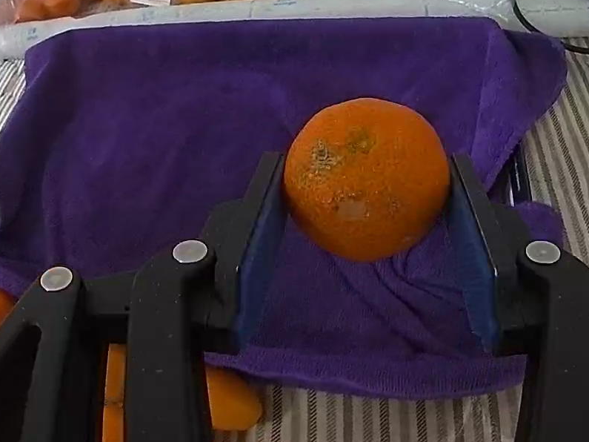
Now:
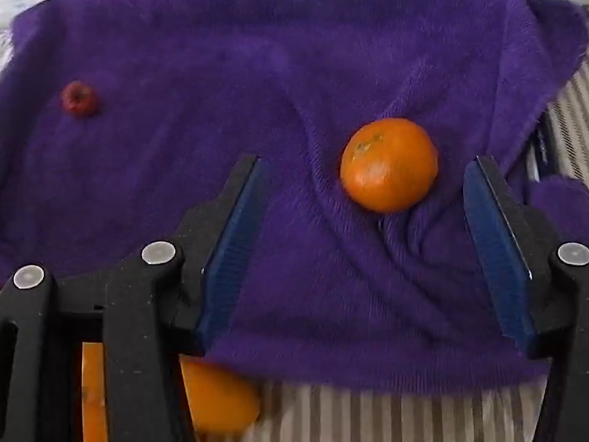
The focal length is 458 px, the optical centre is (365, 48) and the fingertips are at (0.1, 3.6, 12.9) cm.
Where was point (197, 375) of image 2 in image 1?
[213, 375]
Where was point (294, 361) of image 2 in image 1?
[293, 367]
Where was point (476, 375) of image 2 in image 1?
[456, 382]
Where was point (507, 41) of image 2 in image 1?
[487, 75]
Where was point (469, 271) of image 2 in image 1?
[448, 287]
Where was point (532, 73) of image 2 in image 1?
[511, 103]
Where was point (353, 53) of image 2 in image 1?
[347, 86]
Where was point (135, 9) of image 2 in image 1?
[143, 44]
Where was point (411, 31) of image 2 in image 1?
[400, 66]
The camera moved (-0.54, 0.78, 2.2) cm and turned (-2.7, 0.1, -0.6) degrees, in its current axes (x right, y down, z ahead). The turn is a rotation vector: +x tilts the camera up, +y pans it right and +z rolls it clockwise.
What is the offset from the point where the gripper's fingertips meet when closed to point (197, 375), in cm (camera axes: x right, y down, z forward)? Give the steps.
Match in image 1: (213, 375)
Lens distortion: too large to triangulate
Depth ≈ 12.5 cm
Right of the camera ≈ -6.0 cm
Down from the camera ≈ 11.7 cm
From the fingertips = (right, down, depth) − fingertips = (-6.0, 11.7, 12.5) − (0.1, 3.6, 12.9) = (-6.1, 8.1, -0.4) cm
Between the fingers? no
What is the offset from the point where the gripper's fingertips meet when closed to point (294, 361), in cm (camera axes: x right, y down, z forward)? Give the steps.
Match in image 1: (293, 367)
Lens distortion: too large to triangulate
Depth ≈ 12.2 cm
Right of the camera ≈ -2.3 cm
Down from the camera ≈ 10.1 cm
From the fingertips = (right, down, depth) − fingertips = (-2.3, 10.1, 12.2) − (0.1, 3.6, 12.9) = (-2.4, 6.5, -0.7) cm
Between the fingers? no
